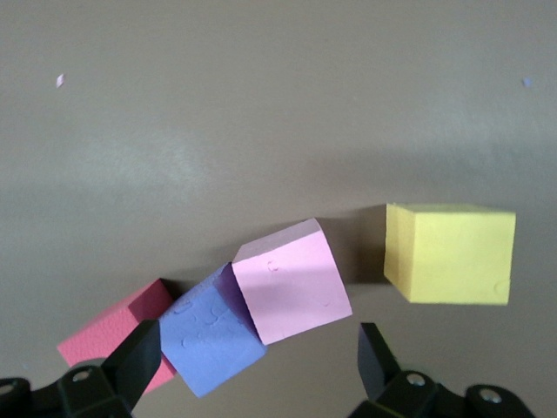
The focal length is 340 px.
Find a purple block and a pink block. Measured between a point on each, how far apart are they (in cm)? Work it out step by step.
Purple block: pixel (210, 340), depth ≈ 22.6 cm
Pink block: pixel (291, 285), depth ≈ 21.9 cm
Difference in the image plane ≈ 6.7 cm
Depth difference = 22.6 - 21.9 = 0.7 cm
Total distance = √(difference in the image plane² + depth difference²) = √(6.7² + 0.7²) = 6.7 cm
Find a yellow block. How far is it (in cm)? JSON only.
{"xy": [447, 252], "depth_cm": 21.3}
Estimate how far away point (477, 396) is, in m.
0.096
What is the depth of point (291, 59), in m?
0.258
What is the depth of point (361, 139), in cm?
26.4
